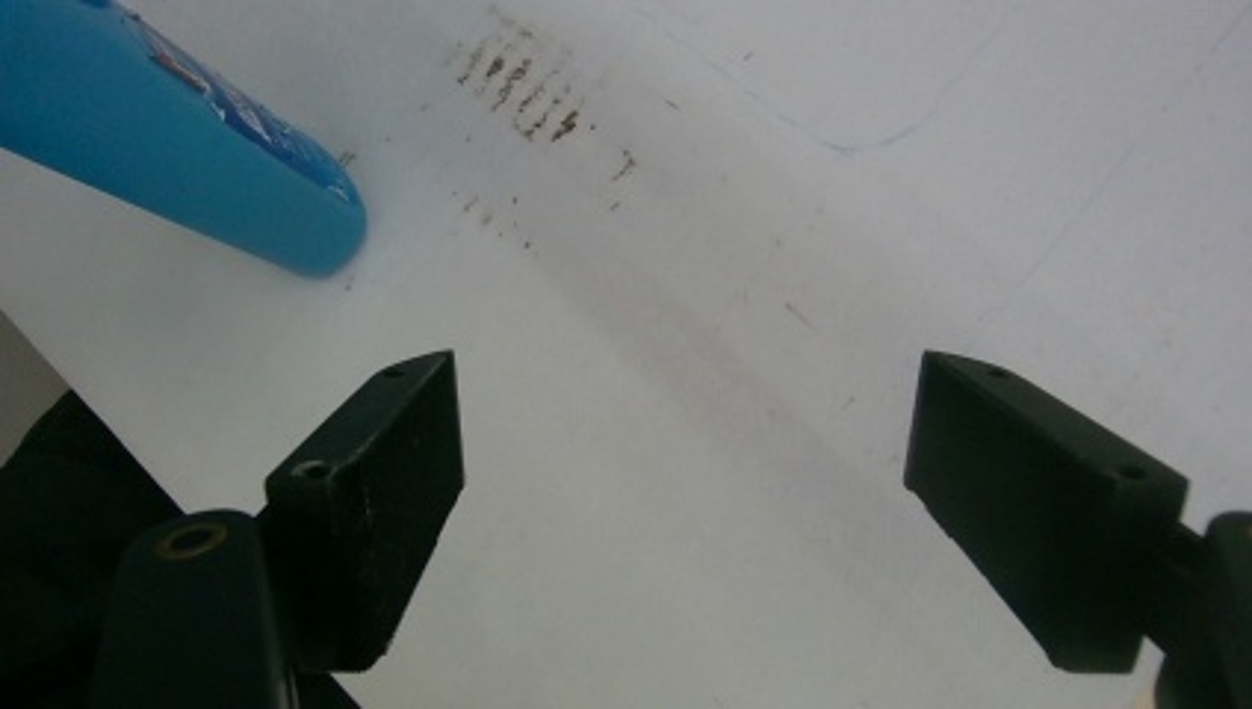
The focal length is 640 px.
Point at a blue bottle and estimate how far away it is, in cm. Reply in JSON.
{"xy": [119, 113], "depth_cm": 16.7}
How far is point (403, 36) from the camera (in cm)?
29.7
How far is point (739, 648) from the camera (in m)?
0.242
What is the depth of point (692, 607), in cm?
24.7
